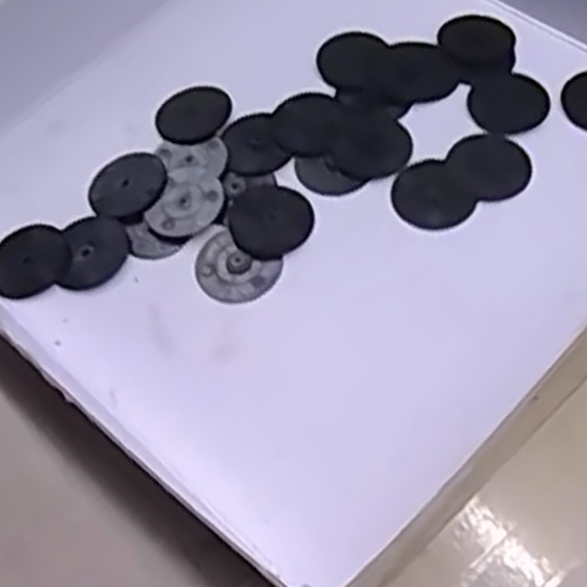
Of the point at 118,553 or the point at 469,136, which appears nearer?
the point at 118,553

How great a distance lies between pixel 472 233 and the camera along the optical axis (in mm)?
275

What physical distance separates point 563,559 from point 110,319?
14.6cm

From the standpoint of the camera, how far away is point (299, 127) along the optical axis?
0.983 ft

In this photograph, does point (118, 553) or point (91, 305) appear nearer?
point (118, 553)

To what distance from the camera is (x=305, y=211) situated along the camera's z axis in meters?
0.285

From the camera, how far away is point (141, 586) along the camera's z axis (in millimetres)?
243

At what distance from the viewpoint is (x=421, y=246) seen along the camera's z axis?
0.276 metres

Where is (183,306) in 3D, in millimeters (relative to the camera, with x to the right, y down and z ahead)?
(-34, 4, 275)

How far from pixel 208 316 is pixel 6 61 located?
0.440ft

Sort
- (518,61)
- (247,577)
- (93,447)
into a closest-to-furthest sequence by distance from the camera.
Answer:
1. (247,577)
2. (93,447)
3. (518,61)

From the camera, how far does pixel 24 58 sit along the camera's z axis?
32.6 cm

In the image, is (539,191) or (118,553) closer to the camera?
(118,553)

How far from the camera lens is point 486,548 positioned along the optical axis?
23.3cm

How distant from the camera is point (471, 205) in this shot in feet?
0.914

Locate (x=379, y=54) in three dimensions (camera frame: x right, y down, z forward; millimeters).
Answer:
(31, -86, 312)

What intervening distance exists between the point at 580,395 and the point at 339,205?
0.306 ft

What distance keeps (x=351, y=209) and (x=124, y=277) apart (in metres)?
0.075

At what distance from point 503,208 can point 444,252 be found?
0.95 inches

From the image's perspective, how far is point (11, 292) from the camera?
287 mm

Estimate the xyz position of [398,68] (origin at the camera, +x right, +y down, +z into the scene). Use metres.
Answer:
(0.037, -0.080, 0.308)

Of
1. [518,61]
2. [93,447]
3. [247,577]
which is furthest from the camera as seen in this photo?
[518,61]

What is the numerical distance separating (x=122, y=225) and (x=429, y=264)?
0.100 meters
